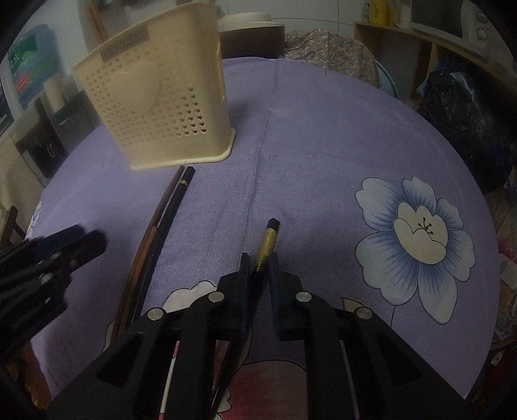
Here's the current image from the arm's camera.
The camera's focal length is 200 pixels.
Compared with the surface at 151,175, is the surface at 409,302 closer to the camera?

yes

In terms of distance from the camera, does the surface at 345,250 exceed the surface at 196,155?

no

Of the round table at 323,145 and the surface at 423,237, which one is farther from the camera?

the round table at 323,145

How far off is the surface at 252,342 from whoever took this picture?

~9.8 centimetres

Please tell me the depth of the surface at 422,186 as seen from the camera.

~15.1 centimetres

